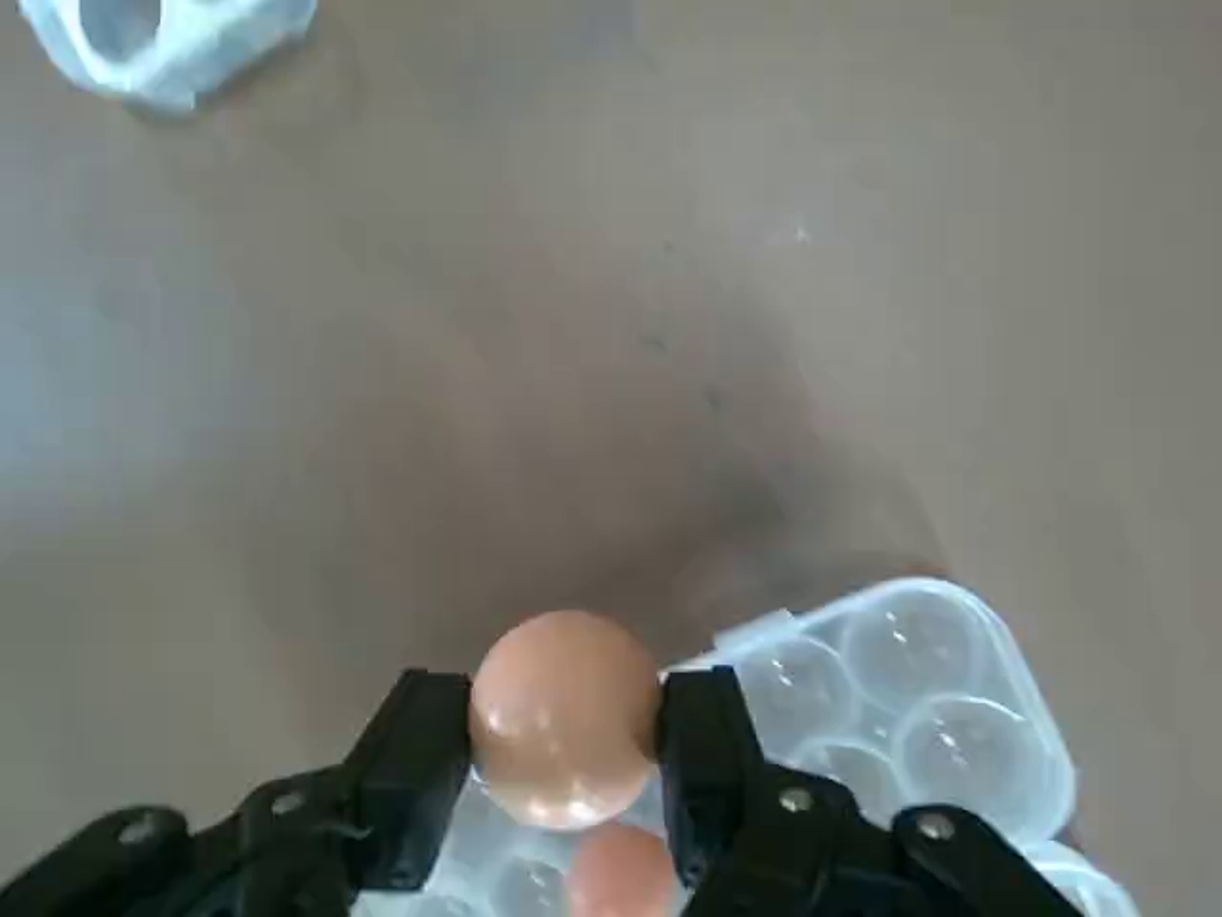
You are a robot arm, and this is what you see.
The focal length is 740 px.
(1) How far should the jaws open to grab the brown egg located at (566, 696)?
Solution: 1.2 inches
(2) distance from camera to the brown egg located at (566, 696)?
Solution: 4.8 inches
